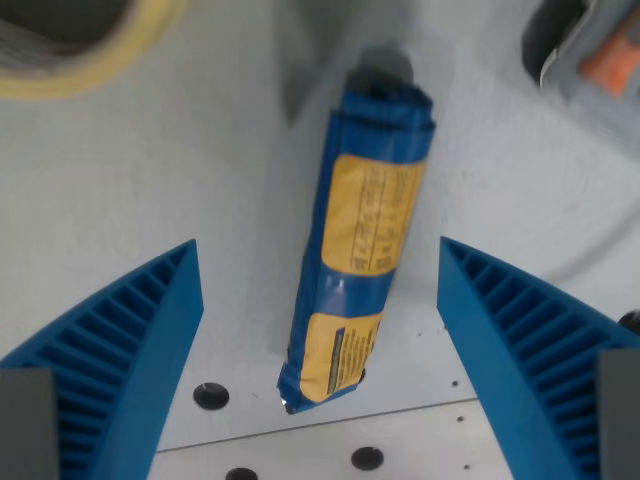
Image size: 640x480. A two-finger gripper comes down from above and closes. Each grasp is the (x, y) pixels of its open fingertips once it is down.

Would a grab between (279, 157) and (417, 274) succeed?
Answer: Yes

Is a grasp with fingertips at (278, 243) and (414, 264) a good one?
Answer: Yes

